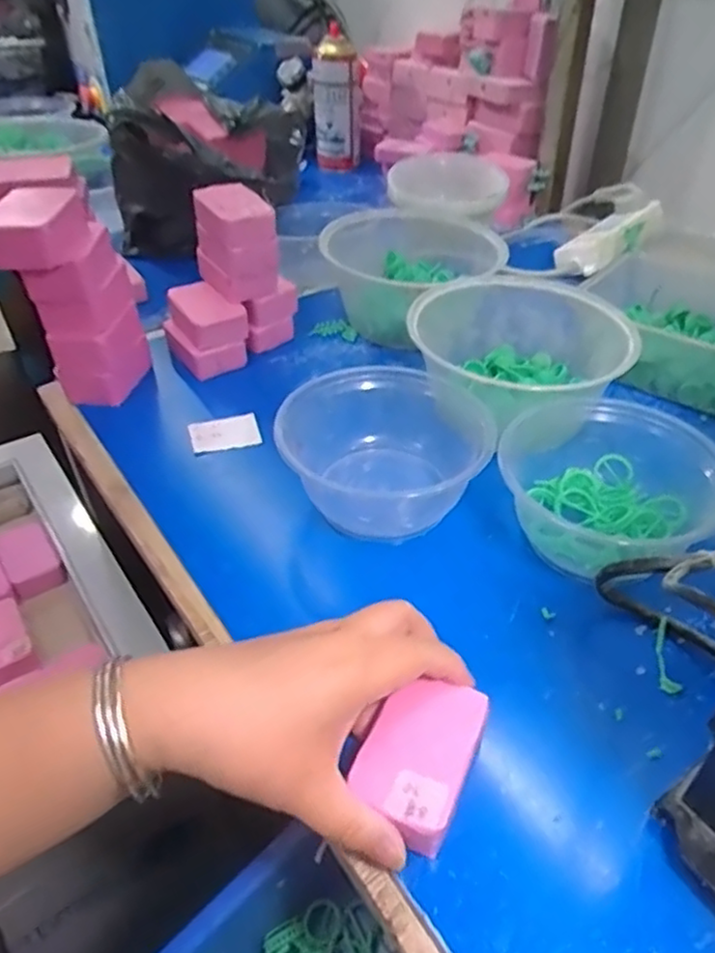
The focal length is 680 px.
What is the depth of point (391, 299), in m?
0.61
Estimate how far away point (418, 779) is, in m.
0.30
